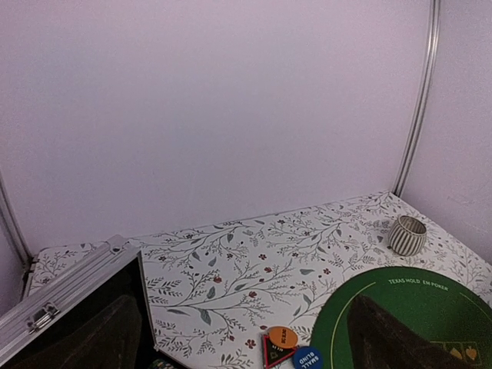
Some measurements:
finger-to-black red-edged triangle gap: 32.2cm
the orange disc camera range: 36.1cm
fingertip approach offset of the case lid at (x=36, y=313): 1.1cm
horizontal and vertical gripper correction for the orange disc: 6.0cm to the right; 29.1cm down
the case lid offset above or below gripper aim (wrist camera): 4.9cm down
